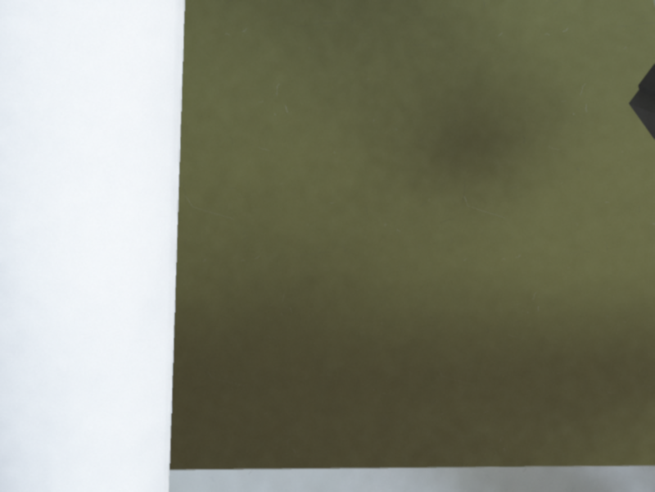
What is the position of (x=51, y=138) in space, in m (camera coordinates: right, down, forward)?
(-0.062, -0.024, 0.222)

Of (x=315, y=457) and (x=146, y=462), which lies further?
(x=315, y=457)

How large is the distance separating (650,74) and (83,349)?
0.357 meters

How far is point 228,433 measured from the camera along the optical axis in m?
1.094

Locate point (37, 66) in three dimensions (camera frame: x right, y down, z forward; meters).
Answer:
(-0.062, -0.038, 0.209)

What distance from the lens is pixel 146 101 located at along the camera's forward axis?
23.5 centimetres

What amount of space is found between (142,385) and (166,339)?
0.016 m

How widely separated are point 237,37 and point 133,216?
1.664 feet

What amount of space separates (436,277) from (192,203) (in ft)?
0.784

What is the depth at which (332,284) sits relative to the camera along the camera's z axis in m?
0.929

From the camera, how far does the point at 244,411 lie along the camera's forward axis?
1.066 metres

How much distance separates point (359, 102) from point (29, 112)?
1.896ft

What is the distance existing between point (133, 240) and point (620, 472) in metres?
0.492

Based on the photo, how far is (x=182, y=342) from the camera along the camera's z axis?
0.984 metres

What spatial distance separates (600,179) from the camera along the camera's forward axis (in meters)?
0.842

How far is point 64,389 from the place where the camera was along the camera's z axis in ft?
0.907

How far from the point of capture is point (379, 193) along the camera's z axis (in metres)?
0.849

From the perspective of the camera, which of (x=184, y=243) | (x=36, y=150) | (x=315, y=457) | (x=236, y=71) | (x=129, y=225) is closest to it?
(x=36, y=150)

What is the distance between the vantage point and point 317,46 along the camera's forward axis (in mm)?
744

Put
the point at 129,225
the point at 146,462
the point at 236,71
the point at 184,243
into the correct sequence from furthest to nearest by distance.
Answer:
the point at 184,243 → the point at 236,71 → the point at 146,462 → the point at 129,225

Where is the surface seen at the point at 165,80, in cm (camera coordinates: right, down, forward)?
(-3.9, -4.0, 24.0)

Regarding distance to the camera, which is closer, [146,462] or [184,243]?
[146,462]
